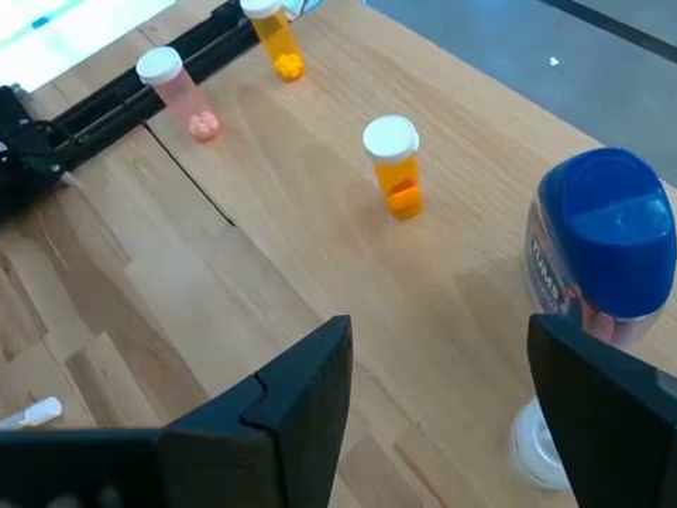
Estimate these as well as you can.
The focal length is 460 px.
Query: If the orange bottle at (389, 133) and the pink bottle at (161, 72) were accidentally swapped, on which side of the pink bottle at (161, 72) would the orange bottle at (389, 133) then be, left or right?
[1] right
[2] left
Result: [2] left
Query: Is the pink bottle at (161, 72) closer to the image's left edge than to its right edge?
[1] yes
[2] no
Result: [1] yes
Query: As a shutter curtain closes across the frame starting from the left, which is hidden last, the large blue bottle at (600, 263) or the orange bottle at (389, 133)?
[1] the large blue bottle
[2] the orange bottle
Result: [1] the large blue bottle
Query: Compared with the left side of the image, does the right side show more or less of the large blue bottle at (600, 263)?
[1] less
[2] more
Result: [2] more
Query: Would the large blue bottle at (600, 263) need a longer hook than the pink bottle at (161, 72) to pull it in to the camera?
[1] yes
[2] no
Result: [2] no
